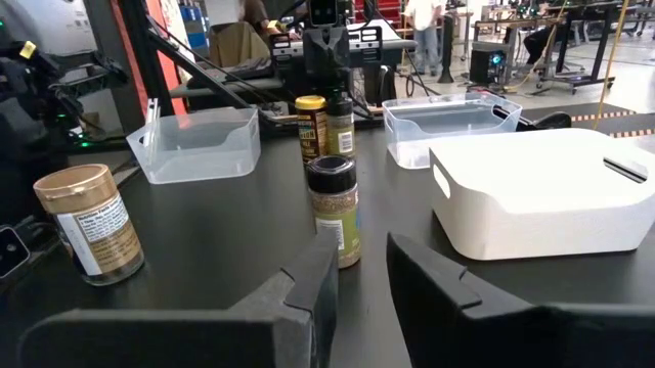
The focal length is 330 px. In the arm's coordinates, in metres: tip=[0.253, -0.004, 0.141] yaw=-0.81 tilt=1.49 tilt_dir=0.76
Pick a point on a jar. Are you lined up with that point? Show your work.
Jar: pixel (78, 194)
Where the gripper would land if lowered straight down: below the image
Offset right in the image ≈ -0.241 m
Offset up in the image ≈ 0.169 m
Image right, in the arm's axes = (cos(yaw), sin(yaw)) = (cos(-0.81), sin(-0.81)) = (0.689, -0.724)
Image up, in the arm's axes = (-sin(yaw), cos(yaw)) = (0.724, 0.689)
Move = offset right × image right + offset up × image up = -0.241 × (0.689, -0.724) + 0.169 × (0.724, 0.689) = (-0.044, 0.291) m
Target = tip + move = (0.253, -0.004) + (-0.044, 0.291) = (0.209, 0.287) m
Length of the move = √((-0.044)² + 0.291²) = 0.294 m
Lined up (within 0.02 m)? 0.294 ≥ 0.02, so no
